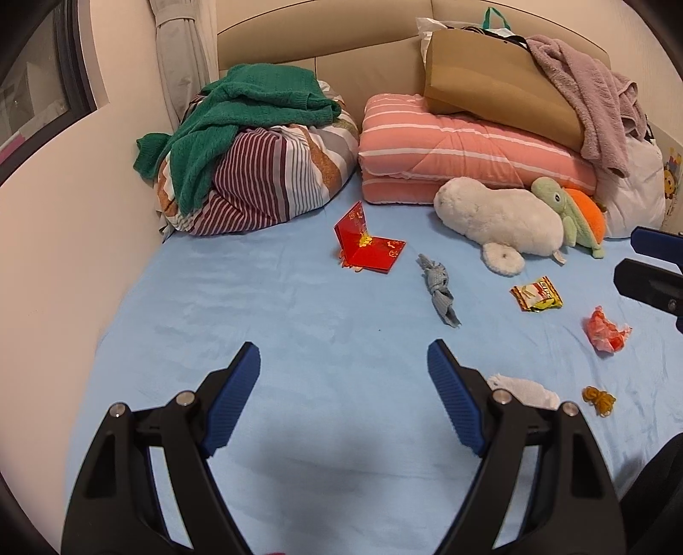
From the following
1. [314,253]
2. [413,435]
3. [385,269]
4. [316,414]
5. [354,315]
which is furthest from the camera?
[314,253]

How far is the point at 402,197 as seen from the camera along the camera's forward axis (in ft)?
1.824

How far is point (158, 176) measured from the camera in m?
0.584

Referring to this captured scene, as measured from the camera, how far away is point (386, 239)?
0.501 metres

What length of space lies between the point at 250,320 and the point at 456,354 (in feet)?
1.082

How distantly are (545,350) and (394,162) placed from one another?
1.408 feet

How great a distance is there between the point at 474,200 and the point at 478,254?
10.2cm

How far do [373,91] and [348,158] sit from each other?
383mm

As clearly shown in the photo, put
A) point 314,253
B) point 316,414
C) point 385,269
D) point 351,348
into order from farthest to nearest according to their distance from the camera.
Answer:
point 314,253 → point 385,269 → point 351,348 → point 316,414

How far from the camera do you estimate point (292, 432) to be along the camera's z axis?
28.9cm

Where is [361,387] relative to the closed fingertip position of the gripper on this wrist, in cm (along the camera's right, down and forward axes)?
(2.4, 10.8, 19.0)

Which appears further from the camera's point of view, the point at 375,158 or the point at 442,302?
the point at 375,158

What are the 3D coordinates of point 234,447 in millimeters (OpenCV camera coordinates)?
(-146, 229, 276)

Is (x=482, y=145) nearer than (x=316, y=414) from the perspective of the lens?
No

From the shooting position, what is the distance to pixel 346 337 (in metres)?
0.376

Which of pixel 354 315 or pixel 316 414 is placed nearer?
pixel 316 414

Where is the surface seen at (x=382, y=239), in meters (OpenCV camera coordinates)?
(0.076, -0.074, 0.504)

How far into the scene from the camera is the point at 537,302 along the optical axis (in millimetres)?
334

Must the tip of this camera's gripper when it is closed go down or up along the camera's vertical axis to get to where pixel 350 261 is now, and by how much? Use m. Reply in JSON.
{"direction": "up", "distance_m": 0.064}

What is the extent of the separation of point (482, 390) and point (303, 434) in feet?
0.921

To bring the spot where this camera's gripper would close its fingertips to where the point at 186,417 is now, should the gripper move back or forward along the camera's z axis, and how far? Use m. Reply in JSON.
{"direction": "back", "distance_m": 0.069}

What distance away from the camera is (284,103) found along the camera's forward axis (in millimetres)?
514

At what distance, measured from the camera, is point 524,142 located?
402 mm

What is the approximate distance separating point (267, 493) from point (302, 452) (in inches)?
2.99

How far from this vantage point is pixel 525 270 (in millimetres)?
402

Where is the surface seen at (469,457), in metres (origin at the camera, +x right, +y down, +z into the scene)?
(0.151, 0.214, 0.231)

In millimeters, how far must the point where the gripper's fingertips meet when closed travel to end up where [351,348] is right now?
241
